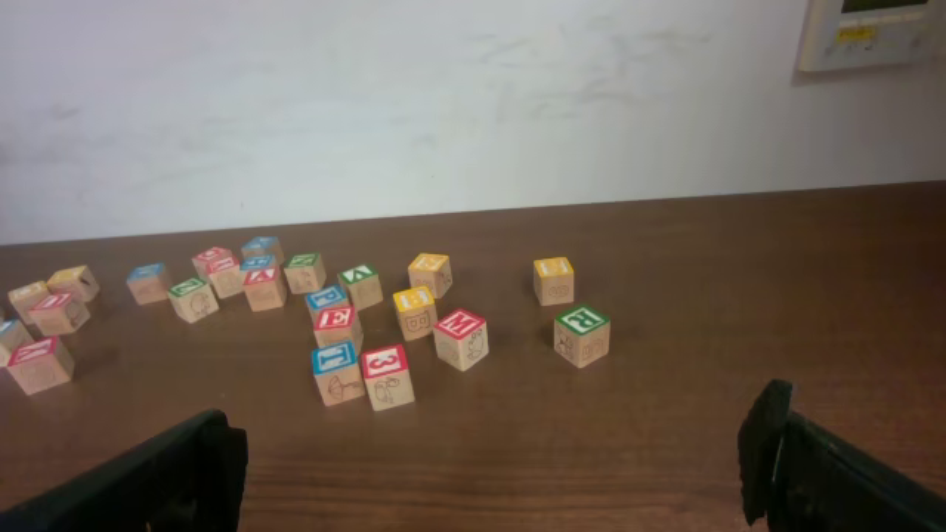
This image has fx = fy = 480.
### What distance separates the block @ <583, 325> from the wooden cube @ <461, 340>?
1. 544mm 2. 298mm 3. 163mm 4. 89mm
4

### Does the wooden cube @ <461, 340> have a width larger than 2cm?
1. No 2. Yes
2

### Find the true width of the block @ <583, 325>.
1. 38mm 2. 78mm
1

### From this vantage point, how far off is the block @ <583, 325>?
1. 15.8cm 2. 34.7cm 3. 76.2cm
2

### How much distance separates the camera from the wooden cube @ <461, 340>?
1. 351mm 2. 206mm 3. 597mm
1

